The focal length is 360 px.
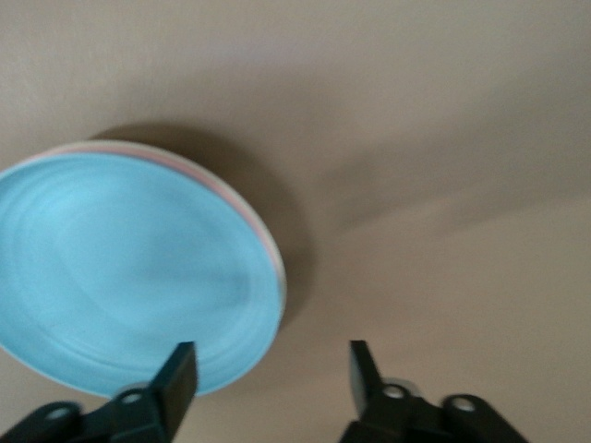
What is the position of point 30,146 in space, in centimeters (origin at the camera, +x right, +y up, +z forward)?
(-17.7, 5.1, 23.5)

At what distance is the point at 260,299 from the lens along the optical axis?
0.240m

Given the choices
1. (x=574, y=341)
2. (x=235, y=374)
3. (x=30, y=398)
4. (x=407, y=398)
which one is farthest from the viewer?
(x=30, y=398)

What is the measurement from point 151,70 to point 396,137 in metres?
0.152

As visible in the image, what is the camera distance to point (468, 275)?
0.268m

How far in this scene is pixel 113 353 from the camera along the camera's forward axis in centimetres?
26.5

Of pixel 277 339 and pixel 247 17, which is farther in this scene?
pixel 277 339

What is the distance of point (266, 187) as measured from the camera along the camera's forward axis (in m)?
0.241

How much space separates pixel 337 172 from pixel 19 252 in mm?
214

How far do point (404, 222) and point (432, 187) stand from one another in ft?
0.100

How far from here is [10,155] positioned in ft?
0.786

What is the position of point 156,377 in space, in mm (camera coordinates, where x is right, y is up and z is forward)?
(-50, -54, 125)

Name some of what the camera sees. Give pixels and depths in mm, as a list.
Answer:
- blue plate (129, 277): 248 mm

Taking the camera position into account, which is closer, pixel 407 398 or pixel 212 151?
pixel 407 398

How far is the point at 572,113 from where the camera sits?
204 millimetres

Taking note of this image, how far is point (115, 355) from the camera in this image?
26.6 centimetres

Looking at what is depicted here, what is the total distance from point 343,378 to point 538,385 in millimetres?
176

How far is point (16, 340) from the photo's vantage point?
246 millimetres
